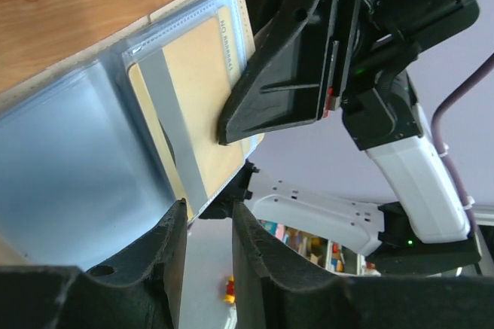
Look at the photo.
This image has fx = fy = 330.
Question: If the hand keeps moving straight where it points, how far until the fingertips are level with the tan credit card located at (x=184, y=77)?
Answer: Looks like 1.4 in.

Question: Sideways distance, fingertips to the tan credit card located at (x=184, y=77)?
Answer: Best guess: 0.4 in left.

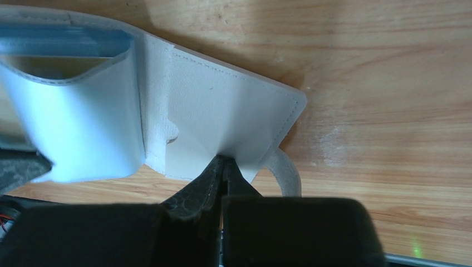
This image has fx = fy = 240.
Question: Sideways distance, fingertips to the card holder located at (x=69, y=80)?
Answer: Best guess: 2.3 in left.

